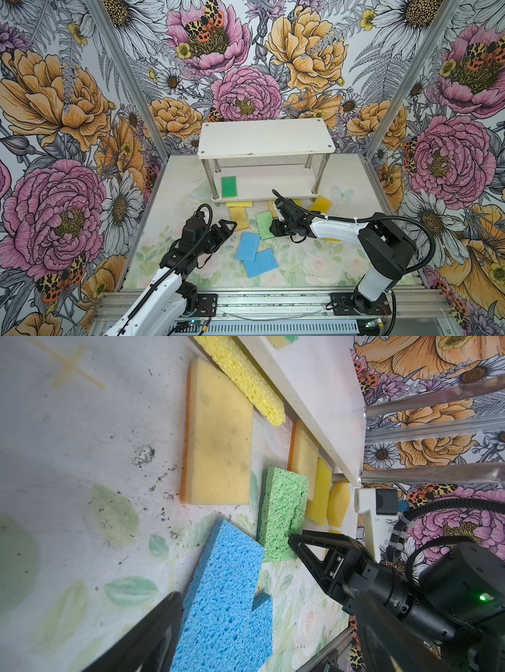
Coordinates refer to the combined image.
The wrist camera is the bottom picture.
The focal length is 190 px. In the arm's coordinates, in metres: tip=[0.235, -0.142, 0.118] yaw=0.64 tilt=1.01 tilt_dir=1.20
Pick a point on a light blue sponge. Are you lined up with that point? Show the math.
Light blue sponge: at (224, 596)
Going straight down, the gripper lands at: (159, 560)
Offset right in the picture ≈ 0.050 m
Offset up in the picture ≈ -0.041 m
Picture right, in the arm's axes = (cos(yaw), sin(yaw)) = (cos(0.64), sin(0.64)) = (0.802, 0.597)
Picture up, in the arm's axes = (-sin(yaw), cos(yaw)) = (-0.597, 0.802)
Move = offset right · picture right + offset up · picture up = 0.050 · (0.802, 0.597) + (-0.041) · (-0.597, 0.802) = (0.065, -0.003) m
New position = tip + move = (0.235, -0.142) + (0.065, -0.003) = (0.300, -0.145) m
Length of the move = √(0.065² + (-0.003)²) = 0.065 m
Lined up (within 0.02 m)? 0.065 ≥ 0.02, so no
